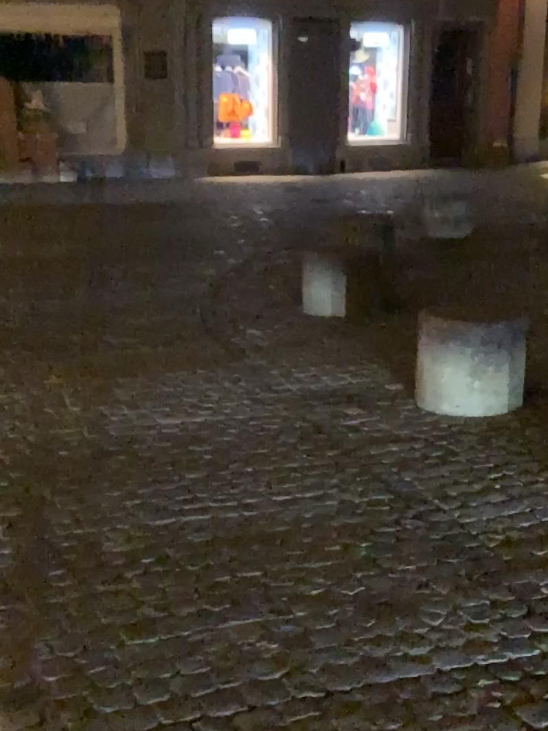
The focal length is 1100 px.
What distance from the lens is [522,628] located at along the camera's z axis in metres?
2.92

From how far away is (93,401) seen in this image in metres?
4.95

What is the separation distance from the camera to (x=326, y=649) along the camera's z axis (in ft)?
9.12

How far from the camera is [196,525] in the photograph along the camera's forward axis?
11.7 ft

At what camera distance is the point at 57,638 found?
110 inches

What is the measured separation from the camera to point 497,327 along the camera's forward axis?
4973 millimetres

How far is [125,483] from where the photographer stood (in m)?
3.93

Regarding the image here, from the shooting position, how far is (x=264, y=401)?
499cm

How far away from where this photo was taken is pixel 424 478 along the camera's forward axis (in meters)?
4.04
